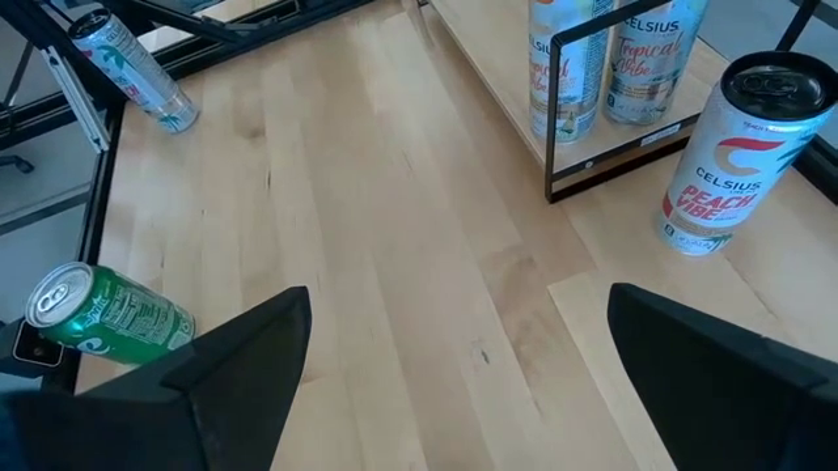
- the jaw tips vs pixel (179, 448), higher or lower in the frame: Higher
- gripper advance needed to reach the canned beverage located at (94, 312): 19 centimeters
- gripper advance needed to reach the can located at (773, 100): 15 centimeters
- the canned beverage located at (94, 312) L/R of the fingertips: Left
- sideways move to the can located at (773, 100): Right: 18 centimeters
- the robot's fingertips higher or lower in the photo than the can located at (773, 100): Lower
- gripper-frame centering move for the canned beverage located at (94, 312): Left: 26 centimeters, then down: 11 centimeters
